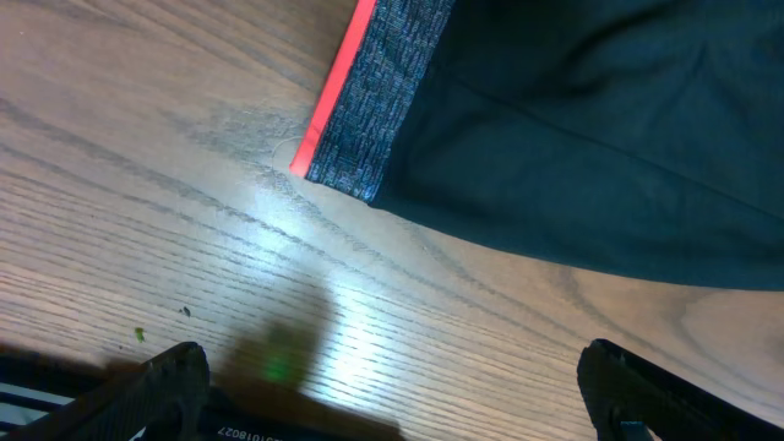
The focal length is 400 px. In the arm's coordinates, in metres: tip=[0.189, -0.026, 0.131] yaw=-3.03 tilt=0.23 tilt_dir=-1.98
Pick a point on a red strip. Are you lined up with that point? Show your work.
Red strip: pixel (320, 124)
Spot straight below the gripper: (365, 217)
Gap right in the picture ≈ -0.023 m
Gap up in the picture ≈ 0.053 m
Picture right, in the arm's axes = (cos(yaw), sin(yaw)) = (cos(-3.03), sin(-3.03)) = (-0.994, -0.111)
Picture up, in the arm's axes = (-sin(yaw), cos(yaw)) = (0.111, -0.994)
Move = gap right · picture right + gap up · picture up = -0.023 · (-0.994, -0.111) + 0.053 · (0.111, -0.994) = (0.029, -0.050) m
Goal = tip + move = (0.189, -0.026) + (0.029, -0.050) = (0.218, -0.076) m
Distance to move = √(0.029² + (-0.050)²) = 0.058 m
Lined up (within 0.02 m)? 0.058 ≥ 0.02, so no
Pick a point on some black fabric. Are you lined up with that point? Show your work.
Black fabric: pixel (586, 157)
Spot straight below the gripper: (365, 217)
Gap right in the picture ≈ 0.129 m
Gap up in the picture ≈ 0.034 m
Picture right, in the arm's axes = (cos(yaw), sin(yaw)) = (cos(-3.03), sin(-3.03)) = (-0.994, -0.111)
Picture up, in the arm's axes = (-sin(yaw), cos(yaw)) = (0.111, -0.994)
Move = gap right · picture right + gap up · picture up = 0.129 · (-0.994, -0.111) + 0.034 · (0.111, -0.994) = (-0.124, -0.048) m
Goal = tip + move = (0.189, -0.026) + (-0.124, -0.048) = (0.065, -0.074) m
Distance to move = √((-0.124)² + (-0.048)²) = 0.133 m
Lined up (within 0.02 m)? 0.133 ≥ 0.02, so no
